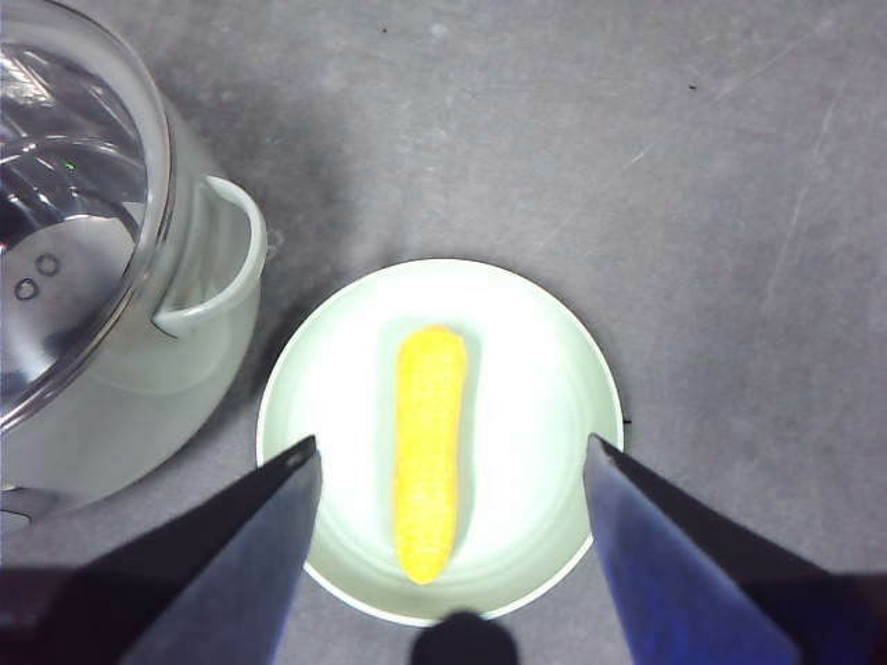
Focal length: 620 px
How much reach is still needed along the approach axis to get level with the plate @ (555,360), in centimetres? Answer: 22.2 centimetres or so.
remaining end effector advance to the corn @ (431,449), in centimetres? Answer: That'd be 16.4 centimetres.
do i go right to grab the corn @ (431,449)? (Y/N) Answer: N
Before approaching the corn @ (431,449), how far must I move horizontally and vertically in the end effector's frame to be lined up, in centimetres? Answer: It's 1.1 centimetres left and 10.3 centimetres down.
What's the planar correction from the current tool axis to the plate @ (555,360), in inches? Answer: Go 2.4 inches right and 3.1 inches down.
